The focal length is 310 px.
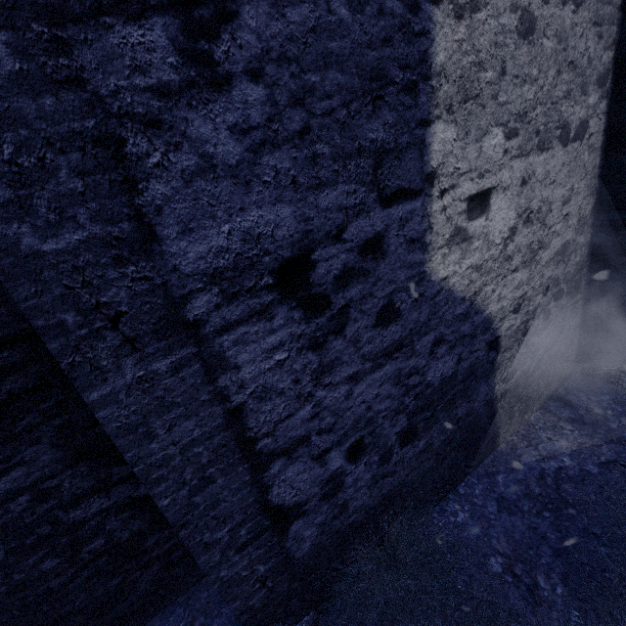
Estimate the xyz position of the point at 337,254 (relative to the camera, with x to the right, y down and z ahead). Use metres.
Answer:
(0.12, -0.29, 1.56)

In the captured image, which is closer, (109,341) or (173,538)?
(109,341)

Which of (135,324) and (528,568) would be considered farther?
(528,568)

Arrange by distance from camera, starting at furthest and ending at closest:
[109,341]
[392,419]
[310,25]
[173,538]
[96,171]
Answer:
[173,538] > [392,419] > [310,25] > [109,341] > [96,171]

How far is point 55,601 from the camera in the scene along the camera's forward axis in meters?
2.04

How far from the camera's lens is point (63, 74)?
0.92m

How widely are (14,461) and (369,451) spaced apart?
2.05 meters

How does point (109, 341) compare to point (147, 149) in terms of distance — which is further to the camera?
point (109, 341)

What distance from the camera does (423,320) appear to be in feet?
6.63

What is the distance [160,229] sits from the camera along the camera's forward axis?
114cm

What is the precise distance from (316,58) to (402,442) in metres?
2.27

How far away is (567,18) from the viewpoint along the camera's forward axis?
6.64 feet

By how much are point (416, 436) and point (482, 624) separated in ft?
3.41

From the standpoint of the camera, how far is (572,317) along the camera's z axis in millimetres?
3236

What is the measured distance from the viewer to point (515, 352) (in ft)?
9.14

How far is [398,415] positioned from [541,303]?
179cm

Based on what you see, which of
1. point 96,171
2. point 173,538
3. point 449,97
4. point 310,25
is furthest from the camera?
point 173,538

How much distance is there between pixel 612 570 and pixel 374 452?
1.79 m

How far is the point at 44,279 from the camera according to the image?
1008 mm

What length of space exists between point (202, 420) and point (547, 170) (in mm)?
2875

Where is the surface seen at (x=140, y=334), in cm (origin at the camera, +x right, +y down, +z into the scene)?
(-66, 8, 119)

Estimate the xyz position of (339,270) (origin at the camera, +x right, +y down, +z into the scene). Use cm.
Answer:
(14, -22, 159)

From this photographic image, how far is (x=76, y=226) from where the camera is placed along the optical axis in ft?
3.34
